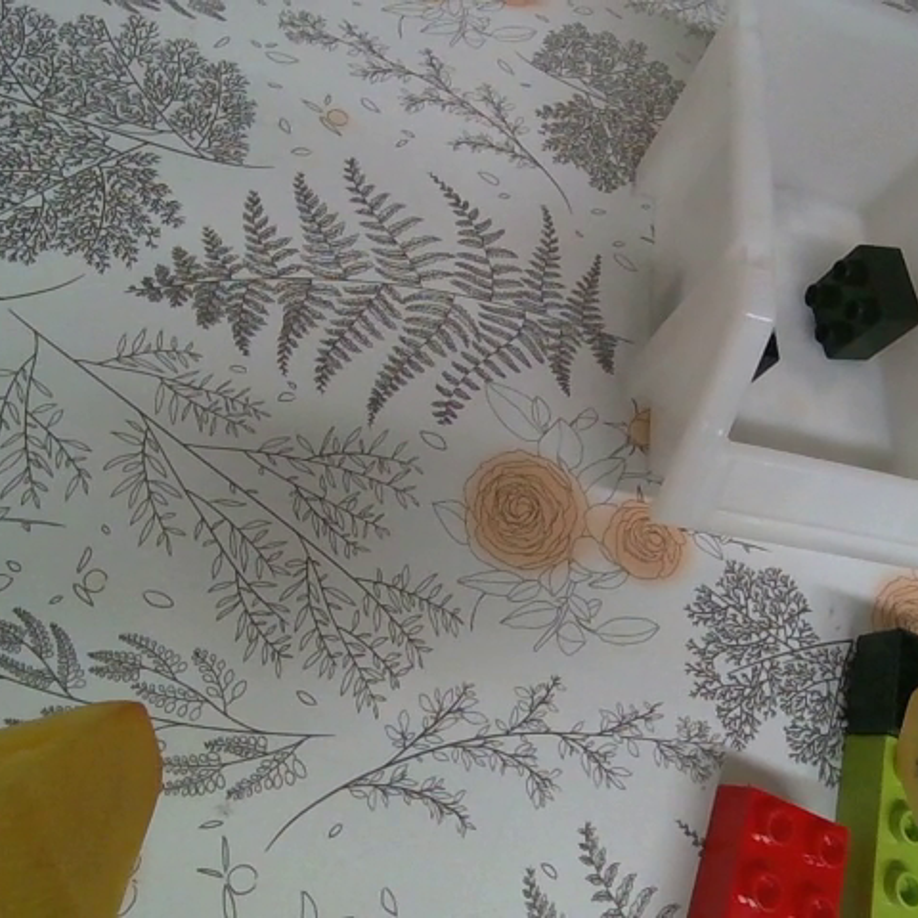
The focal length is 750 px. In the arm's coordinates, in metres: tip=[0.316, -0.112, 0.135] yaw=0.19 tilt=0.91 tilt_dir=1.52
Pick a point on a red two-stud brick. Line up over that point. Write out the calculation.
Red two-stud brick: at (771, 855)
Spot straight below the gripper: (393, 764)
Offset right in the picture ~ 0.099 m
Offset up in the picture ~ -0.024 m
Picture right, in the arm's axes = (cos(yaw), sin(yaw)) = (cos(0.19), sin(0.19)) = (0.982, 0.189)
Picture up, in the arm's axes = (-sin(yaw), cos(yaw)) = (-0.189, 0.982)
Move = offset right * picture right + offset up * picture up = 0.099 * (0.982, 0.189) + (-0.024) * (-0.189, 0.982) = (0.102, -0.005) m
Goal = tip + move = (0.316, -0.112) + (0.102, -0.005) = (0.418, -0.117) m
Distance to move = sqrt(0.102**2 + (-0.005)**2) = 0.102 m
Lined up already (within 0.02 m)? 0.102 >= 0.02, so no
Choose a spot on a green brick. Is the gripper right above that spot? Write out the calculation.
Green brick: at (892, 878)
Spot straight below the gripper: (393, 764)
Offset right in the picture ~ 0.137 m
Offset up in the picture ~ -0.030 m
Picture right, in the arm's axes = (cos(yaw), sin(yaw)) = (cos(0.19), sin(0.19)) = (0.982, 0.189)
Picture up, in the arm's axes = (-sin(yaw), cos(yaw)) = (-0.189, 0.982)
Move = offset right * picture right + offset up * picture up = 0.137 * (0.982, 0.189) + (-0.030) * (-0.189, 0.982) = (0.140, -0.004) m
Goal = tip + move = (0.316, -0.112) + (0.140, -0.004) = (0.456, -0.116) m
Distance to move = sqrt(0.140**2 + (-0.004)**2) = 0.140 m
Lined up (within 0.02 m)? 0.140 >= 0.02, so no
